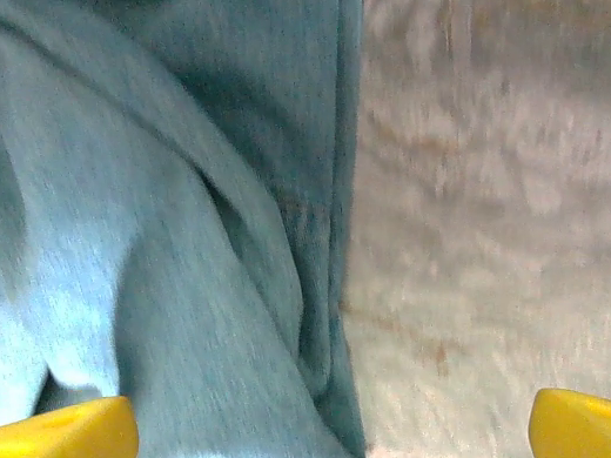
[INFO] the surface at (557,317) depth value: 6.3in
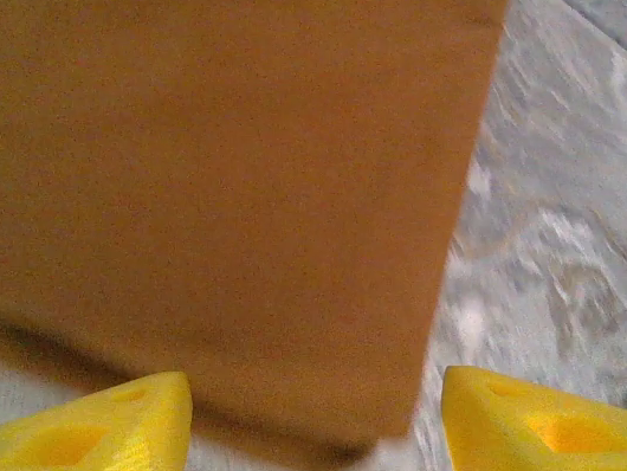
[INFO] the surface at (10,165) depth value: 4.5in
